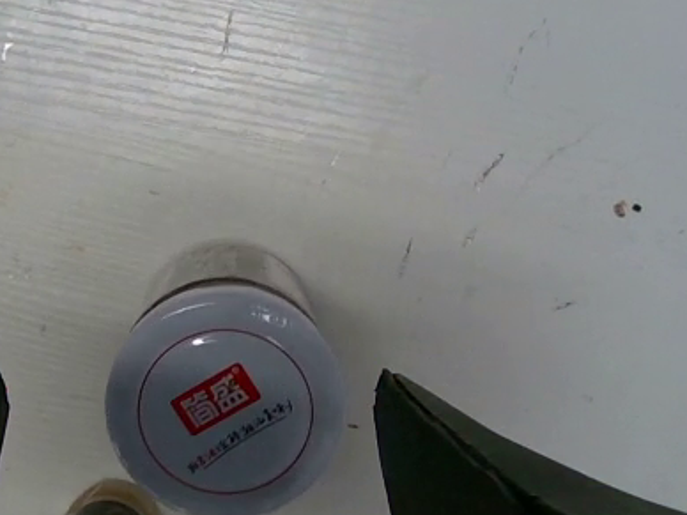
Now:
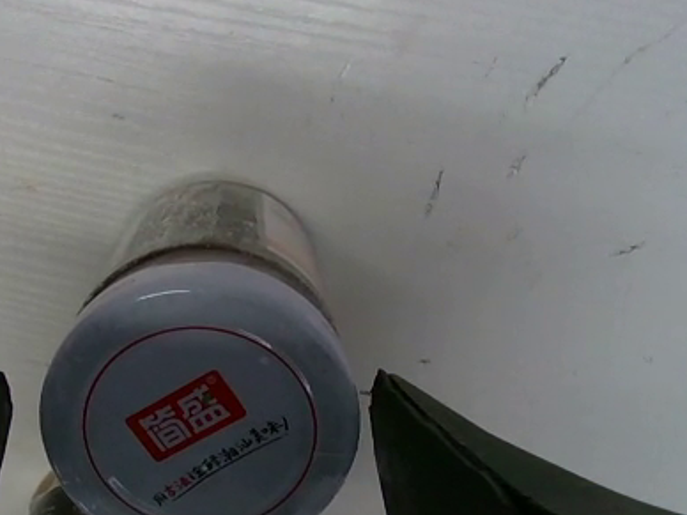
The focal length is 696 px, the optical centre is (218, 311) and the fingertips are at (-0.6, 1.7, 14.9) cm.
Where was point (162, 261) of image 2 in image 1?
[196, 287]
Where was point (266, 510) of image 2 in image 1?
[274, 477]
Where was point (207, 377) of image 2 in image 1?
[232, 368]
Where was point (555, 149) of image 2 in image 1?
[499, 224]
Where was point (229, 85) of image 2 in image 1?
[242, 170]
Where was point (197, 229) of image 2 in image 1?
[221, 269]
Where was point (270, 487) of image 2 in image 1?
[277, 458]
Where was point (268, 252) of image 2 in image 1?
[276, 287]
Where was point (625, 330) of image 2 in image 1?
[567, 372]
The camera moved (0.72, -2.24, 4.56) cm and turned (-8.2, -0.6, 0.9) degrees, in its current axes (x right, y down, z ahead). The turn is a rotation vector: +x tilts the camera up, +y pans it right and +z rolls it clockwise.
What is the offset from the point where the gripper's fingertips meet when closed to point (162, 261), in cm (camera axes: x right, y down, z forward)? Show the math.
In image 1: (196, 287)
Lens distortion: small
Corrected for the turn = (196, 287) rotated by (8.2, 0.6, -0.9) degrees = (202, 186)
Disparity in y = 186 - 261 = -75 px
Pixels from centre = 186 - 311 = -125 px
Depth = (focal length * move down - pixels from centre * move ahead) / disparity = (696 * (-2.24) - (-125) * 4.56) / (-75) = (-1559.04 - (-570)) / (-75) = -989.04 / (-75) = 13.2 cm
Right of the camera = (x - centre x) * depth / focal length = (162 - 218) * 13.2 / 696 = -1.1 cm
Down from the camera = (y - centre y) * depth / focal length = (261 - 311) * 13.2 / 696 = -0.9 cm
Offset = (right, down, depth) - fingertips = (-1.1, -0.9, 13.2) - (-0.6, 1.7, 14.9) = (-0.5, -2.6, -1.7) cm
Between the fingers? no
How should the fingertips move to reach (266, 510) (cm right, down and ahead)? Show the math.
In image 1: (274, 477)
Lens distortion: small
Corrected for the turn = (274, 477) rotated by (8.2, 0.6, -0.9) degrees = (282, 374)
Disparity in y = 374 - 510 = -136 px
Pixels from centre = 374 - 311 = 63 px
Depth = (focal length * move down - pixels from centre * move ahead) / disparity = (696 * (-2.24) - 63 * 4.56) / (-136) = (-1559.04 - 287.28) / (-136) = -1846.32 / (-136) = 13.6 cm
Right of the camera = (x - centre x) * depth / focal length = (266 - 218) * 13.6 / 696 = 0.9 cm
Down from the camera = (y - centre y) * depth / focal length = (510 - 311) * 13.6 / 696 = 3.9 cm
Offset = (right, down, depth) - fingertips = (0.9, 3.9, 13.6) - (-0.6, 1.7, 14.9) = (1.5, 2.2, -1.3) cm
Between the fingers? maybe
